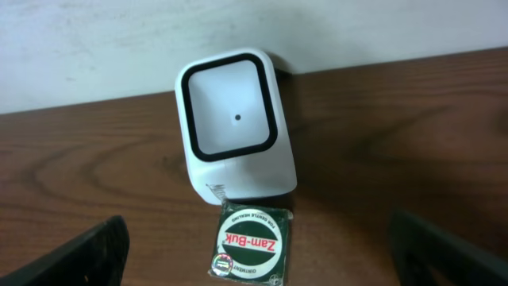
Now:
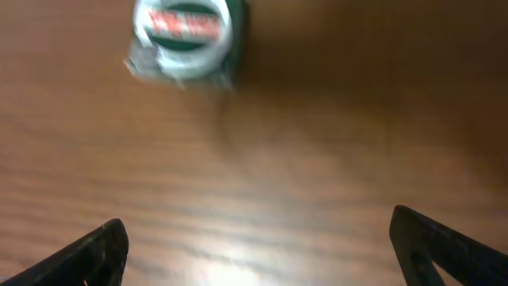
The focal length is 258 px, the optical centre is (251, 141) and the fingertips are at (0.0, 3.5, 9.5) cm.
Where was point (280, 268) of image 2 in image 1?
out of view
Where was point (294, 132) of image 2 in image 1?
out of view
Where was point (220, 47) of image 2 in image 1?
[275, 260]
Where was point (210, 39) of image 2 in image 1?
[269, 254]
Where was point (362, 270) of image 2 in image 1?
out of view
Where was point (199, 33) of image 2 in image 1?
[261, 250]
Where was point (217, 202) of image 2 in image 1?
out of view
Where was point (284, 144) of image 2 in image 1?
out of view
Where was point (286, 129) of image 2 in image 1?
out of view
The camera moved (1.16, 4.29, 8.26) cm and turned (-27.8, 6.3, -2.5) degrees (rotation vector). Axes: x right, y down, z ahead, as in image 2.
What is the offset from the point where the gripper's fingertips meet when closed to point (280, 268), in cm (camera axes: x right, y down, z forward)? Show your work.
In image 1: out of view, so can't triangulate
Estimated depth ~ 17.7 cm
Right of the camera = (x - centre x) * depth / focal length = (280 - 251) * 17.7 / 258 = 2.0 cm
Down from the camera = (y - centre y) * depth / focal length = (268 - 141) * 17.7 / 258 = 8.7 cm
From the fingertips = (right, down, depth) - fingertips = (2.0, 8.7, 17.7) - (0.0, 3.5, 9.5) = (2.0, 5.2, 8.2) cm
Between the fingers? no
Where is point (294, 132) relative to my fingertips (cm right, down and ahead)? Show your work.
In image 1: out of view, so can't triangulate
Estimated depth ~ 17.3 cm
Right of the camera = (x - centre x) * depth / focal length = (294 - 251) * 17.3 / 258 = 2.9 cm
Down from the camera = (y - centre y) * depth / focal length = (132 - 141) * 17.3 / 258 = -0.6 cm
From the fingertips = (right, down, depth) - fingertips = (2.9, -0.6, 17.3) - (0.0, 3.5, 9.5) = (2.9, -4.1, 7.8) cm
Between the fingers? no
